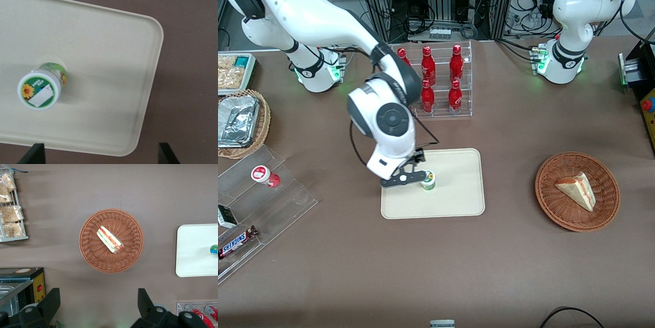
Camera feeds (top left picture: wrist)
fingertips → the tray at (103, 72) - 7.9 in
